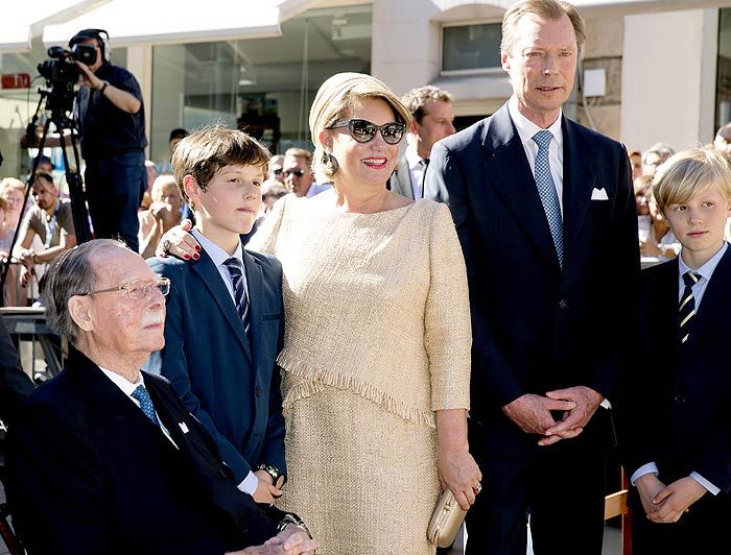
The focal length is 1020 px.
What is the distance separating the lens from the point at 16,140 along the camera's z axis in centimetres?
1392

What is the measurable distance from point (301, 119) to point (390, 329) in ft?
29.6

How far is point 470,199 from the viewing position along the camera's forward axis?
3312mm

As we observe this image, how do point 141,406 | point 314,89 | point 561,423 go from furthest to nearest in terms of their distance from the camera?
point 314,89, point 561,423, point 141,406

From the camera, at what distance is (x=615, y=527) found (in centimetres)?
560

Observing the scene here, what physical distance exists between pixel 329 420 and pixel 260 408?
22 centimetres

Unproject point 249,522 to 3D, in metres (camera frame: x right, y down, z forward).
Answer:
(-0.31, 0.65, 2.71)

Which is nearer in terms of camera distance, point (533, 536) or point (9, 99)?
point (533, 536)

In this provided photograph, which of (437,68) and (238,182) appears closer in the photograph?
(238,182)

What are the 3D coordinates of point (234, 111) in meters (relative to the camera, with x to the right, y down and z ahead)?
(-1.64, -2.09, 12.73)

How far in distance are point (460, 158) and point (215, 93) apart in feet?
32.9

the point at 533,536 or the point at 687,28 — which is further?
the point at 687,28

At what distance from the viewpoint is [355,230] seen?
3.13 metres

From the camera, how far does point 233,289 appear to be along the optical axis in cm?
305

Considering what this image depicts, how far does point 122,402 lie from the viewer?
2.53m

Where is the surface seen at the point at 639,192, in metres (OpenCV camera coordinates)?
(1.82, -0.56, 6.73)

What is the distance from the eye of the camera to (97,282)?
2.61 m

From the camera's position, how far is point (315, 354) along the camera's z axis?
3.09 metres

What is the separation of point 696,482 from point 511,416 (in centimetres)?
63

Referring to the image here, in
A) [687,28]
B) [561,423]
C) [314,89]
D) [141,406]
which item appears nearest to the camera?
[141,406]

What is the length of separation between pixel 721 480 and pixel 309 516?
1.30 m

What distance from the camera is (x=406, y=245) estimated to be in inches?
121

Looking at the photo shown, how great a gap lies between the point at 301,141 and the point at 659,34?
4106mm
